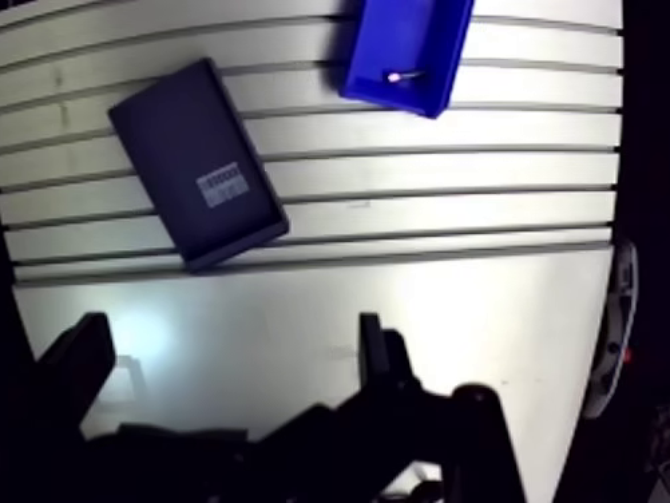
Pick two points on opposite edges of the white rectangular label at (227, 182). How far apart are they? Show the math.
True span: about 5.0 cm
Edge pixels: (202, 195), (242, 175)
Span in pixels = sqrt((242 - 202)^2 + (195 - 175)^2) = 45 px
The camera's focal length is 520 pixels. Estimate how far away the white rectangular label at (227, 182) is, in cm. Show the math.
Depth = focal length * true span / span in pixels = 520 * 5.0 / 45 = 57.8 cm
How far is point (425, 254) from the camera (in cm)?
60.4
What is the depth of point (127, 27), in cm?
49.1
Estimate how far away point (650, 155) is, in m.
1.515
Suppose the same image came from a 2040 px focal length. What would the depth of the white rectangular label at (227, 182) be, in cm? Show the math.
Depth = focal length * true span / span in pixels = 2040 * 5.0 / 45 = 226.7 cm
